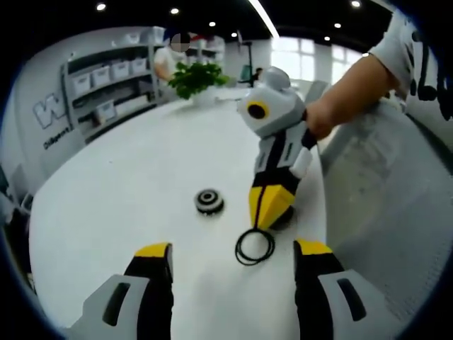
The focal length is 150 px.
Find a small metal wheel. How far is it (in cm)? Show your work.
Location: (208, 200)
Endpoints: (197, 208), (220, 196)
Apparent size = √((220 - 197)² + (208 - 196)²) = 26 px
Actual size ≈ 3.8 cm
Distance = focal length · actual size / apparent size = 150 · 3.8 / 26 = 21.9 cm
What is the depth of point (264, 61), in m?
3.459
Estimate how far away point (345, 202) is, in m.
0.203
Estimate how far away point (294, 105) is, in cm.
15.2
